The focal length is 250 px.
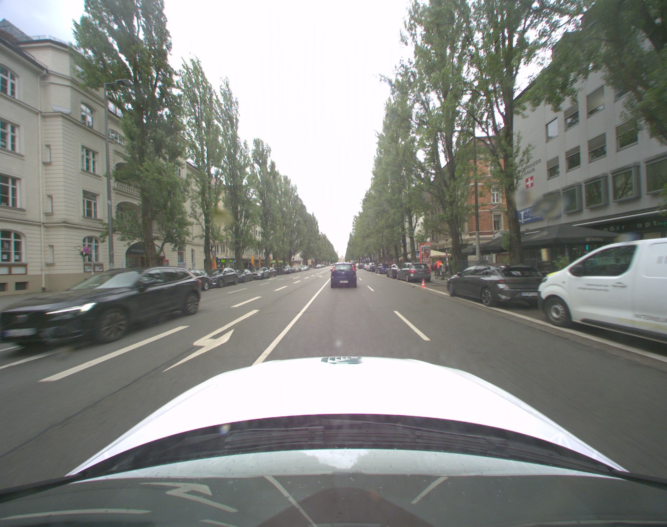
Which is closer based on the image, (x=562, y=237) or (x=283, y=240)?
(x=562, y=237)

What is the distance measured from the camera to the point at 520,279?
7721mm

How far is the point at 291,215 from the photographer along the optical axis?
225ft

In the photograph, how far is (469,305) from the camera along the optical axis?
866 cm

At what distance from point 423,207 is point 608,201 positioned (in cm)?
1269

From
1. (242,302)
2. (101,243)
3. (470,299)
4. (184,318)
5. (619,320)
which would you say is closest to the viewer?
(619,320)

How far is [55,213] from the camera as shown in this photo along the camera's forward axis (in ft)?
65.7

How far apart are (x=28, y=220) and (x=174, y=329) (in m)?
23.6

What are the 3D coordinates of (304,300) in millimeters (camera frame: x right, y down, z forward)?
(-1430, 1594, 10496)

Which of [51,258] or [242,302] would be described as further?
[51,258]

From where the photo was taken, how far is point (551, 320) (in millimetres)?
5869

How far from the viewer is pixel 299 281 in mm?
23460

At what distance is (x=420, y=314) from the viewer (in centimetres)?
728

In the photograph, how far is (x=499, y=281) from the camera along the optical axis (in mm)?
7944

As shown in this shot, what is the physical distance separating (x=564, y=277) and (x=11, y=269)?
30.8 m

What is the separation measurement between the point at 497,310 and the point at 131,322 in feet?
32.5

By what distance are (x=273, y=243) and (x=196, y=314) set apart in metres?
44.8

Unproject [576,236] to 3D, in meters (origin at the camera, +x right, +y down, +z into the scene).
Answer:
(12.24, -1.30, 12.85)

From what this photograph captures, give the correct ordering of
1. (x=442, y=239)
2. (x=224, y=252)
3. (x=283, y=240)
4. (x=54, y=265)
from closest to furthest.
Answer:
(x=54, y=265) → (x=442, y=239) → (x=224, y=252) → (x=283, y=240)

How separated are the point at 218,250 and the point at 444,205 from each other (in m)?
44.2

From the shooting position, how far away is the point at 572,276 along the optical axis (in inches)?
211

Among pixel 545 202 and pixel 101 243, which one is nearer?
pixel 545 202

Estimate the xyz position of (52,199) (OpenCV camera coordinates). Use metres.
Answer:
(-23.27, -5.00, 20.34)
